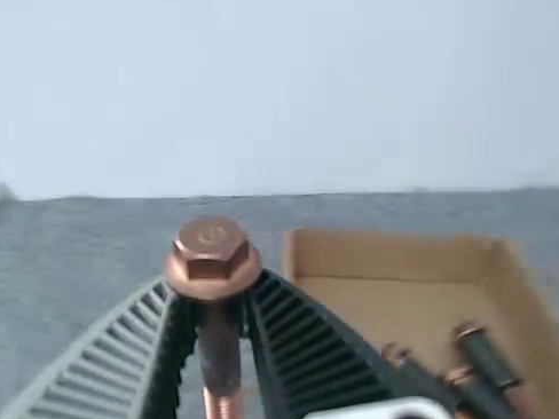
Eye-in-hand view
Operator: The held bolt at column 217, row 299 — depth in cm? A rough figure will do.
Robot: 11
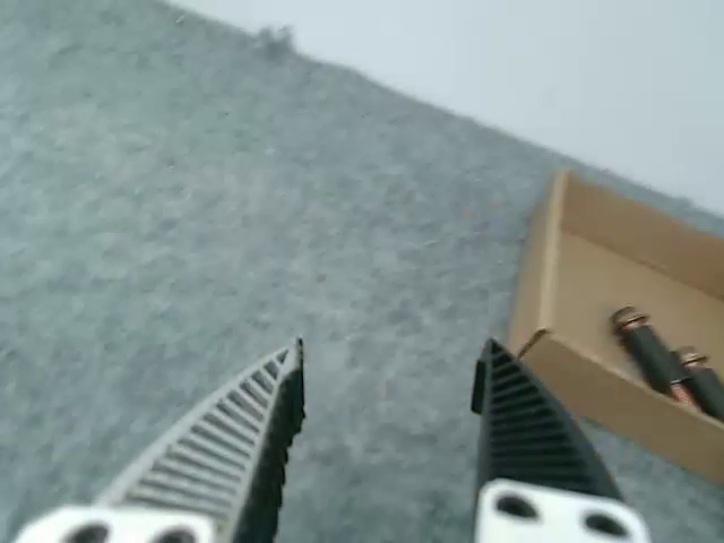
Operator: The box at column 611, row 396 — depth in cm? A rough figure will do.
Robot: 23
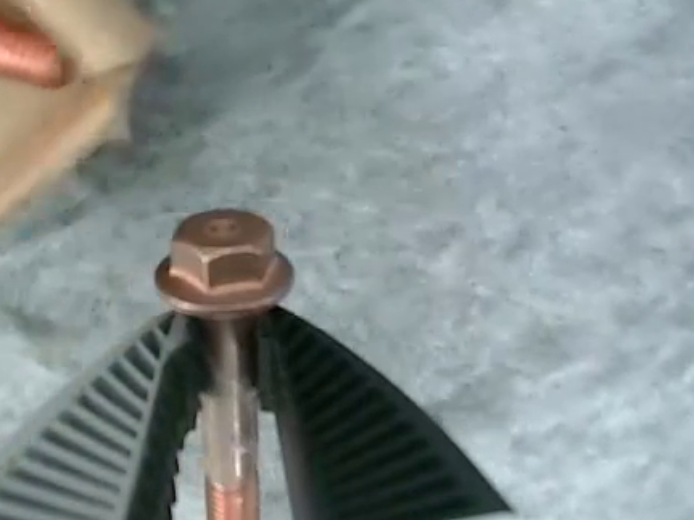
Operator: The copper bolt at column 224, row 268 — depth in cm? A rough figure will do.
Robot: 11
